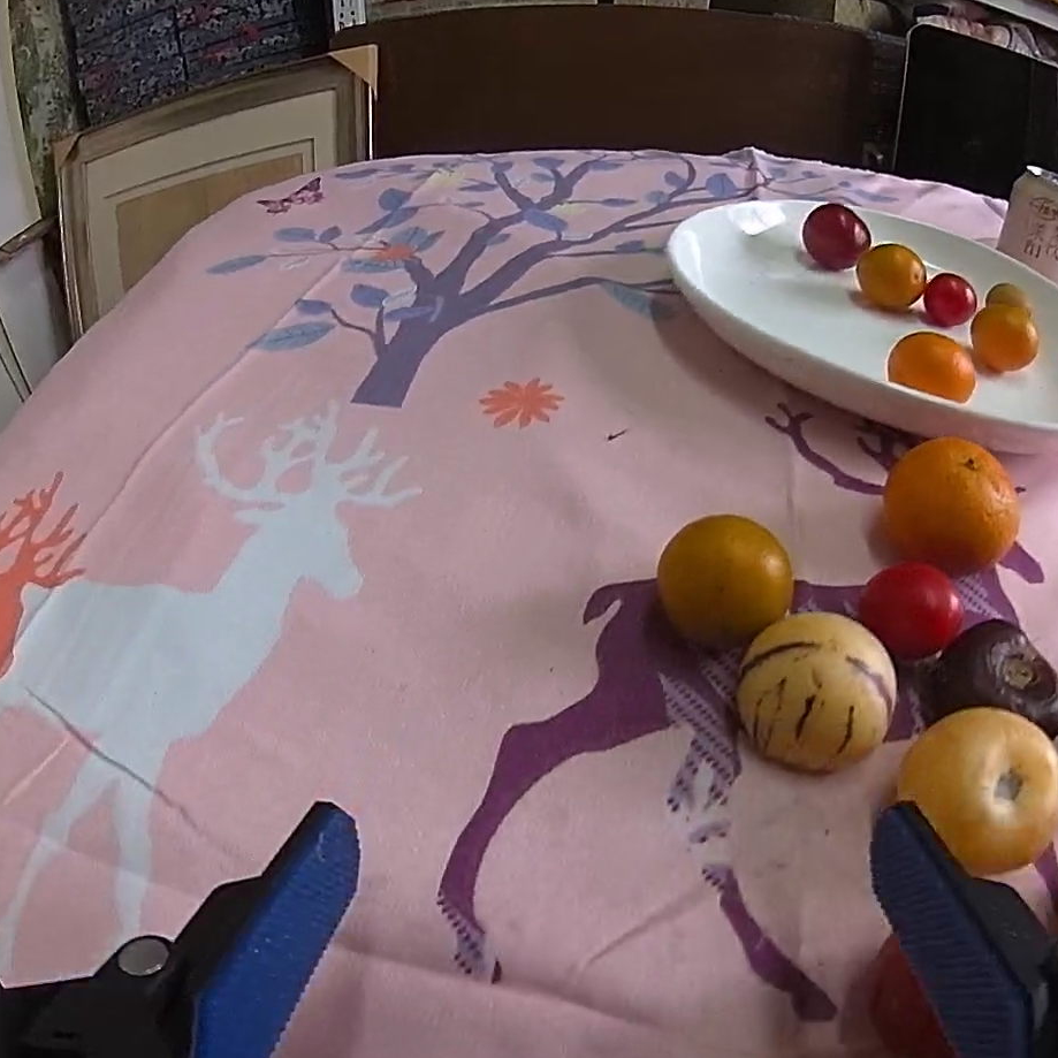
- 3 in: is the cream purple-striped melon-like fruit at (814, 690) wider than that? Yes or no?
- no
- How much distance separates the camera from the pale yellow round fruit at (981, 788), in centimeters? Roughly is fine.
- 14 cm
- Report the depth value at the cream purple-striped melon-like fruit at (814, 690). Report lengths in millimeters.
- 161 mm
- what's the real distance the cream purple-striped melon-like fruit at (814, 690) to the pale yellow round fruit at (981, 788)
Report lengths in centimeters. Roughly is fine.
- 5 cm
